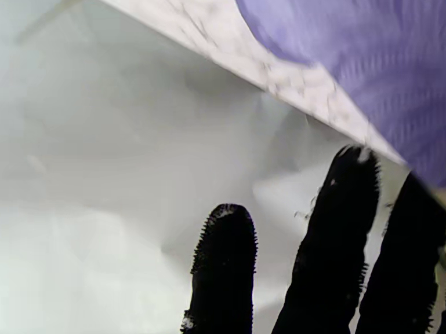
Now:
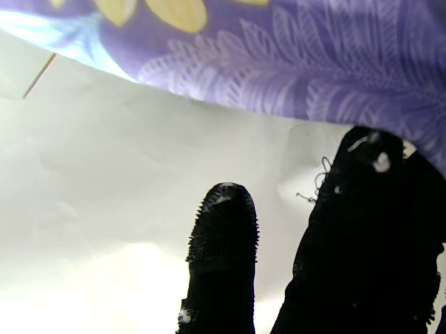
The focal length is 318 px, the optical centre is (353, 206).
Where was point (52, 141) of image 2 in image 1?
[38, 94]
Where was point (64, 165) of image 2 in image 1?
[45, 121]
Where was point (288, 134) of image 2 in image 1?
[275, 136]
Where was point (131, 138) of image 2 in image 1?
[121, 108]
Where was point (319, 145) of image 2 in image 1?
[303, 152]
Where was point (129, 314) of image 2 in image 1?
[78, 285]
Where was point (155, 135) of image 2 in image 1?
[146, 110]
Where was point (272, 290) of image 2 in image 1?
hidden
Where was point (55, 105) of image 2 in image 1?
[49, 59]
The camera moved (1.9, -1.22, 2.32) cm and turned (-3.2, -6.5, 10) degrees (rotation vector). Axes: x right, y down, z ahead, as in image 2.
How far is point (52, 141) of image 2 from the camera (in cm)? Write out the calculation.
Same point in image 1: (38, 94)
Lens distortion: too large to triangulate
Depth by eye ≈ 39.9 cm
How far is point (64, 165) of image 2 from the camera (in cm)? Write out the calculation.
Same point in image 1: (45, 121)
Lens distortion: too large to triangulate
Depth by eye ≈ 40.3 cm
